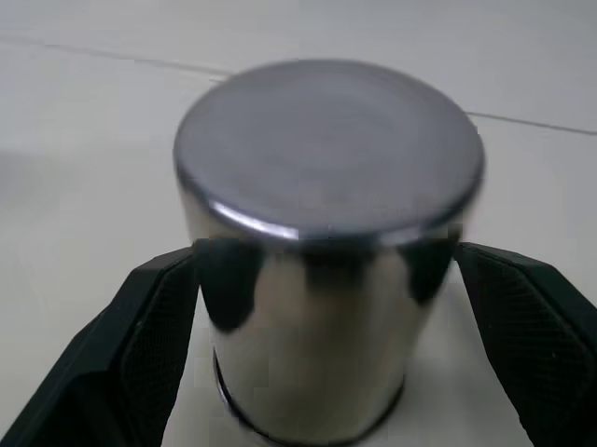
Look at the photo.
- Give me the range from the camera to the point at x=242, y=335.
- roughly 7.2 cm
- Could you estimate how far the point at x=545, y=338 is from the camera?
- roughly 6.5 cm
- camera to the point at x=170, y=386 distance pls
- roughly 7.1 cm
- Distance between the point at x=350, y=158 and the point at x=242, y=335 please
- roughly 4.0 cm
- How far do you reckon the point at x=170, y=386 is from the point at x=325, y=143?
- roughly 5.6 cm
